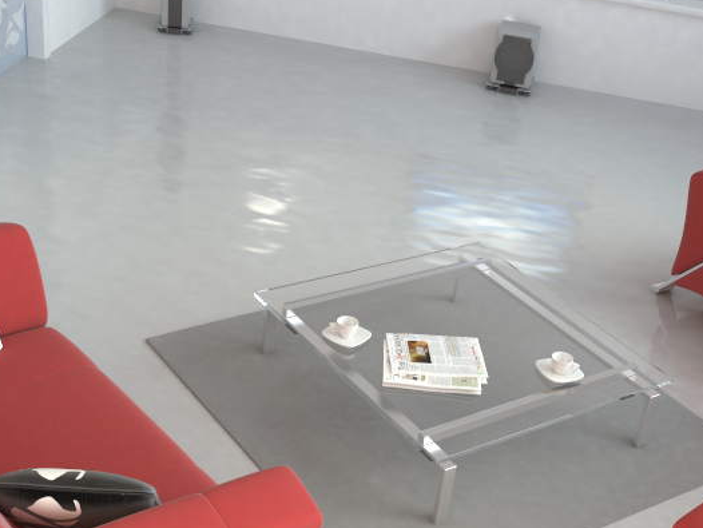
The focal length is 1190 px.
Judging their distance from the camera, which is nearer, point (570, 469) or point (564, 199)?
point (570, 469)

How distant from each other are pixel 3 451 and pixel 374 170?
3.33 meters

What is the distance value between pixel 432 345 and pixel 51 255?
6.16 ft

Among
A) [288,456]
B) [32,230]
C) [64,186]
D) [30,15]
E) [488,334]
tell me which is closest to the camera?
[288,456]

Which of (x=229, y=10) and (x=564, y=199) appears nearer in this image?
(x=564, y=199)

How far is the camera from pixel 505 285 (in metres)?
4.76

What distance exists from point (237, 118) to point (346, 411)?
2859 mm

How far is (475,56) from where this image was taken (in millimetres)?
7950

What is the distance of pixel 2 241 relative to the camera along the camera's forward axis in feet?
12.8

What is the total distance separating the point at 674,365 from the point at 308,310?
1609mm

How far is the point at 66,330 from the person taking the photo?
468 cm

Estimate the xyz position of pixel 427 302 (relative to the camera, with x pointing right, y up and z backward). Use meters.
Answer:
(0.29, -0.15, -4.57)

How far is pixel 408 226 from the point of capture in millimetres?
5811

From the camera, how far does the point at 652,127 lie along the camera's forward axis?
7401 mm

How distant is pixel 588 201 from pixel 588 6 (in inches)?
74.6

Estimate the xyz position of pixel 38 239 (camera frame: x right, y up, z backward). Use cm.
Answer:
(-137, 10, -531)

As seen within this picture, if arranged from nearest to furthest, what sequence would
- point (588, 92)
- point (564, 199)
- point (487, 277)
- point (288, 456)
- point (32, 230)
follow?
point (288, 456), point (487, 277), point (32, 230), point (564, 199), point (588, 92)

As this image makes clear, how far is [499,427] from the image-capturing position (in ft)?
12.7

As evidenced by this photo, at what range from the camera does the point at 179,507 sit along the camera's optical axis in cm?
277

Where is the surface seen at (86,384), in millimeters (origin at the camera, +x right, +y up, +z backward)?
(-819, -374, -3693)

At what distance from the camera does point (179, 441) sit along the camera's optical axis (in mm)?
4126

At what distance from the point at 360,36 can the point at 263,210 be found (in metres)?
2.63

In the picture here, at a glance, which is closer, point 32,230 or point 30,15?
point 32,230
